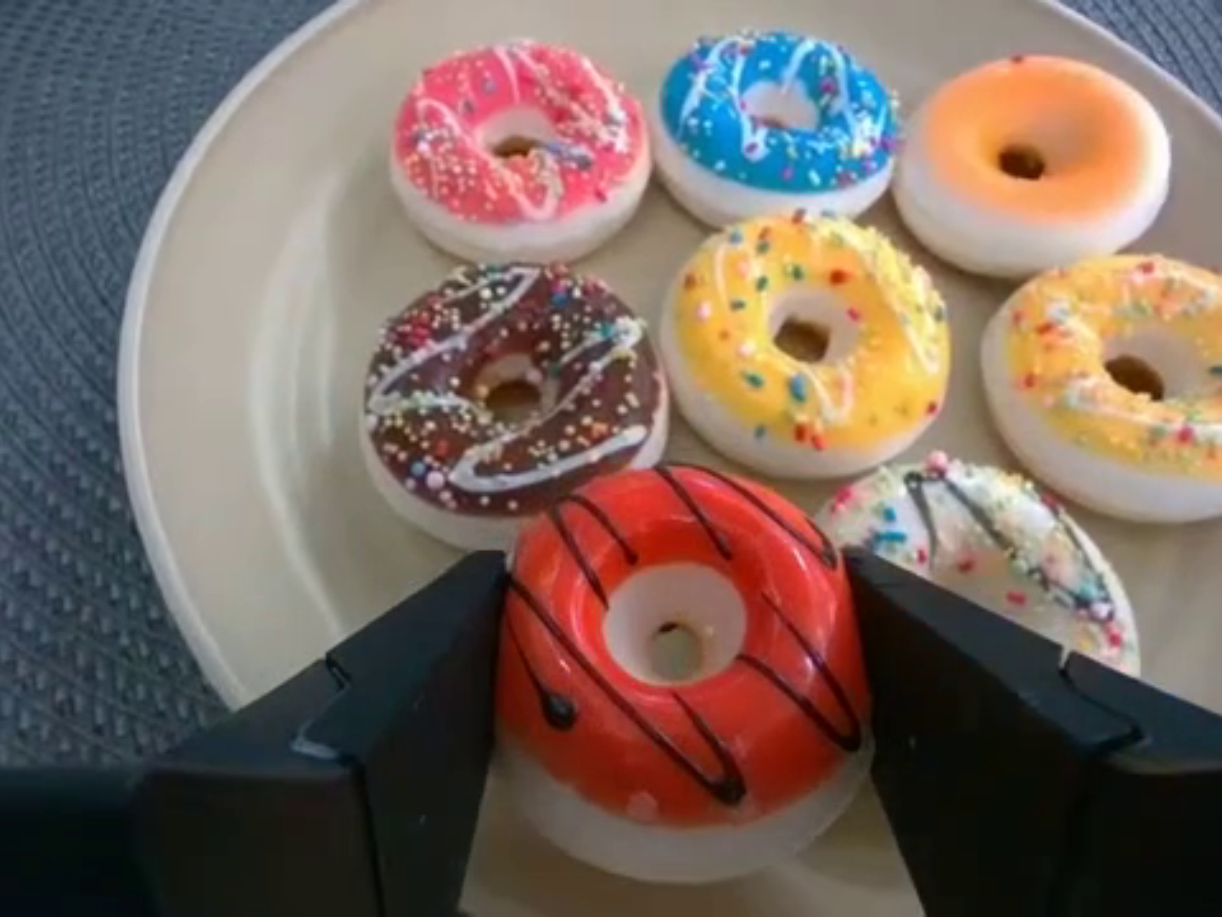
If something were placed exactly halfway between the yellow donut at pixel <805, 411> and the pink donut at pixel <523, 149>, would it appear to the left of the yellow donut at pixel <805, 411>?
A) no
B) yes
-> B
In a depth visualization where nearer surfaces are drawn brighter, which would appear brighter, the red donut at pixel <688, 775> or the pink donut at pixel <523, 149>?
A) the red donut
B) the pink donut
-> A
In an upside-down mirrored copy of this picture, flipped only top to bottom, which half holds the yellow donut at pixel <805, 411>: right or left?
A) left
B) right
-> B
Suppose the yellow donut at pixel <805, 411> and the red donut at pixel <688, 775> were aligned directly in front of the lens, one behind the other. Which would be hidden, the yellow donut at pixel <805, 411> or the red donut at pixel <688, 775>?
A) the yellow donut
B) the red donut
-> A
